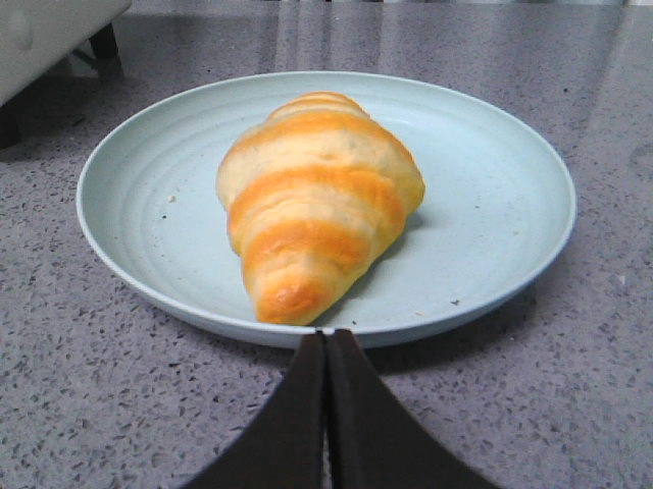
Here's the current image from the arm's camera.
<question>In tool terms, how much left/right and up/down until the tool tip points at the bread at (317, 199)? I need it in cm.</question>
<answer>left 0.4, up 2.1</answer>
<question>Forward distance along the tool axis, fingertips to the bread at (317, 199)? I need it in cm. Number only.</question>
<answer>6.9</answer>
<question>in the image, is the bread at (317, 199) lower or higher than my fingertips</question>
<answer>higher</answer>
